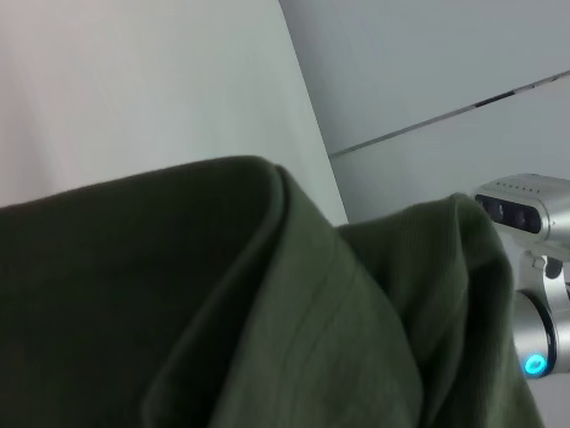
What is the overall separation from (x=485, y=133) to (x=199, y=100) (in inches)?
13.12

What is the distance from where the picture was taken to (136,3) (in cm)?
53.2

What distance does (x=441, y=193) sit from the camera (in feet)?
2.601

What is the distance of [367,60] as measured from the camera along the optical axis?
2.628ft

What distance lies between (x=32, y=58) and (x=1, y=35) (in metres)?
0.021

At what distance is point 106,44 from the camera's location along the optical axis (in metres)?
0.481

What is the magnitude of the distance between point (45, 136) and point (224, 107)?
0.734 ft

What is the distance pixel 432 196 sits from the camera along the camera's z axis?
2.616ft

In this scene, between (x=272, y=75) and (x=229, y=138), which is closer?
(x=229, y=138)

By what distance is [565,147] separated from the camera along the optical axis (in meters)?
0.737

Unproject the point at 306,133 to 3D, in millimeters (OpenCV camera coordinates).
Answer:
(23, -84, 762)

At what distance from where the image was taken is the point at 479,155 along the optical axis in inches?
30.25

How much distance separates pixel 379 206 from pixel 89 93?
0.438 meters

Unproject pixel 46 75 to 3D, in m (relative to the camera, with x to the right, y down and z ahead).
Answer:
(-0.133, -0.077, 0.420)

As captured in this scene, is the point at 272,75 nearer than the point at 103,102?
No

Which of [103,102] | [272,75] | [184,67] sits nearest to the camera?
[103,102]

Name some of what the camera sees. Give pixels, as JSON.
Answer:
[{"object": "bunched shirt", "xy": [178, 337]}]

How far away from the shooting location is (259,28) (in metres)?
0.730
